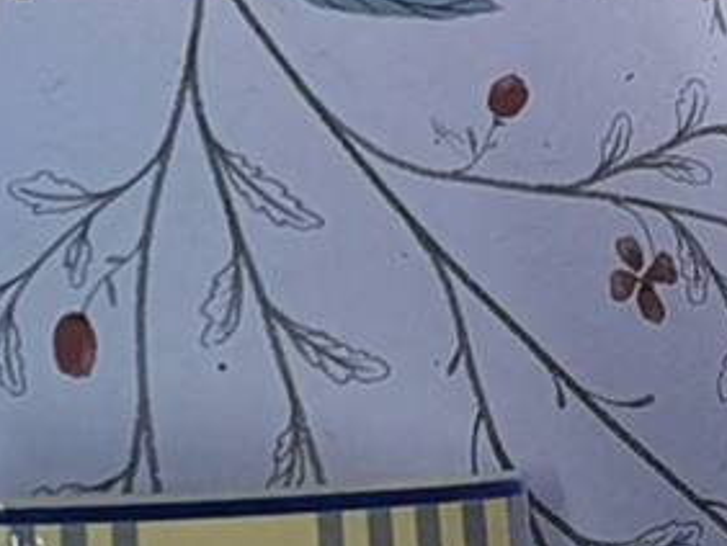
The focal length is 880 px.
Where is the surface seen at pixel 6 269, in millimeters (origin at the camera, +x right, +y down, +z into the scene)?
(-45, -1, 106)

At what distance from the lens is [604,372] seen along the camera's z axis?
119mm

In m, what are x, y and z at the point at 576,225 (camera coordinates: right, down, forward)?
(0.031, -0.007, 0.125)

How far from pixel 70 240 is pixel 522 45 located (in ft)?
0.242

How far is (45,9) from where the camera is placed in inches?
4.66

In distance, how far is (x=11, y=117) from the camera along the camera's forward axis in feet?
0.368

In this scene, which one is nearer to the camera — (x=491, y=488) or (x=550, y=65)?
(x=491, y=488)

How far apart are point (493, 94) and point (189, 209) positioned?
4.9cm

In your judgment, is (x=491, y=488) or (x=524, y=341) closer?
(x=491, y=488)

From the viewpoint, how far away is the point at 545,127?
12.9cm

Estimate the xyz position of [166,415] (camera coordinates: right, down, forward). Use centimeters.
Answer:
(-2.4, 1.8, 10.5)

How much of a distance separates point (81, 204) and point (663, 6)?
0.333ft

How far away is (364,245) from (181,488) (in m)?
0.040

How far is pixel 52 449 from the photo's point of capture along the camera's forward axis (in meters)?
0.101

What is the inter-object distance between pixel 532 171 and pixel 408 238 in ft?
0.073

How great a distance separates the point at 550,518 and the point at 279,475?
3.6cm

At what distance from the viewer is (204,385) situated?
0.107 meters

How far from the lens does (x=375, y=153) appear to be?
0.122m

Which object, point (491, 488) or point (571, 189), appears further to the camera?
point (571, 189)

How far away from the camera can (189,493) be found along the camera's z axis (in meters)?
0.103

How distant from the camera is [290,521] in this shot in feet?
0.273
